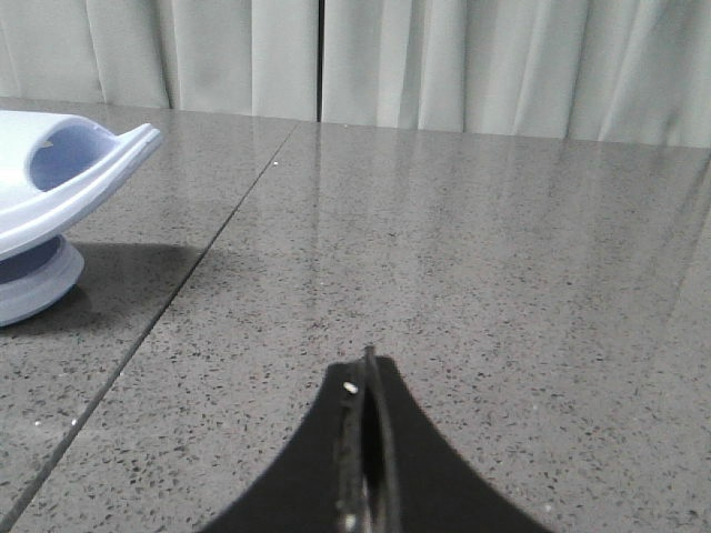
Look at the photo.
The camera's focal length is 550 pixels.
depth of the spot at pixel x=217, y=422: 8.8in
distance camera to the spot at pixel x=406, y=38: 26.1in
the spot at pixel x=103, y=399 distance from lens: 9.2in
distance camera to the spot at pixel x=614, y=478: 8.2in
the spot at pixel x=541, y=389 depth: 10.0in
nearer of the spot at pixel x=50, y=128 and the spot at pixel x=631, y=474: The spot at pixel x=631, y=474
